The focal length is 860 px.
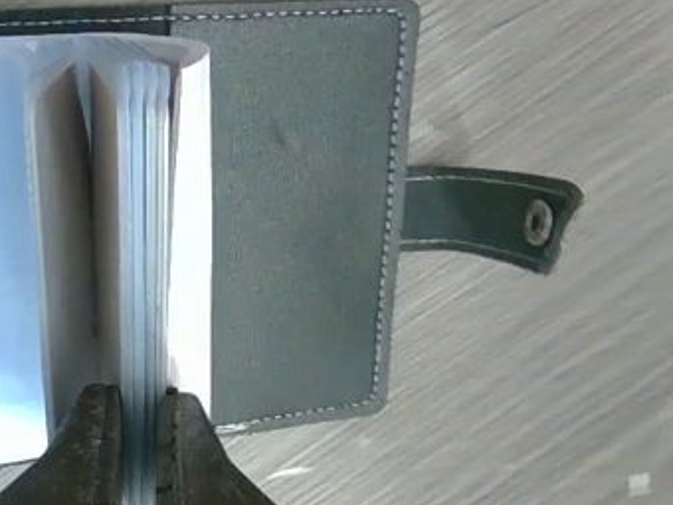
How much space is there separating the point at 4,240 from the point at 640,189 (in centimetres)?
17.2

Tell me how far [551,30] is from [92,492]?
0.585ft

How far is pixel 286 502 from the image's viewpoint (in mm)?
234

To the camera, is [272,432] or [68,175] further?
[272,432]

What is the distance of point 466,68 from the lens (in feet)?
0.723

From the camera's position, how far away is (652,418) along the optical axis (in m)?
0.287

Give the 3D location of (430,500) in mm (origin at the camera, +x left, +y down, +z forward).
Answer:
(-26, 72, 257)

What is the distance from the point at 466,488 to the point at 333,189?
105 mm

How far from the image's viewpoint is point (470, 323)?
0.800 feet

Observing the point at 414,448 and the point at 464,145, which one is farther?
the point at 414,448

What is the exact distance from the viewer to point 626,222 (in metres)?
0.258

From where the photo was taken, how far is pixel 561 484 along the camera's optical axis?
0.279 meters

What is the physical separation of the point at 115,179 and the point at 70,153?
21 mm

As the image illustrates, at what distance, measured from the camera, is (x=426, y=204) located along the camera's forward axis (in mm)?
223

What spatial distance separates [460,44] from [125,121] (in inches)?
4.65

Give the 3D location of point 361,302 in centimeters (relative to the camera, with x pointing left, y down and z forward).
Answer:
(-0.5, 1.3, 22.6)

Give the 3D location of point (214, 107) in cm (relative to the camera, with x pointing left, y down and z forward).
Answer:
(2.8, -3.2, 19.3)

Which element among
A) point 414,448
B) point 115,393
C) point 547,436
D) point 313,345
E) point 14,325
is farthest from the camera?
point 547,436

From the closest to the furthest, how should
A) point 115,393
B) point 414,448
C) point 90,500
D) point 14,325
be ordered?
1. point 90,500
2. point 115,393
3. point 14,325
4. point 414,448

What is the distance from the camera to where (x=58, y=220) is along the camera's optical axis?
14.1 centimetres

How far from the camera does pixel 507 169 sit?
0.770 feet

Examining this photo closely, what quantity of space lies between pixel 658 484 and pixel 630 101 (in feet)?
0.418

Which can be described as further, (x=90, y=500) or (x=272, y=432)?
(x=272, y=432)
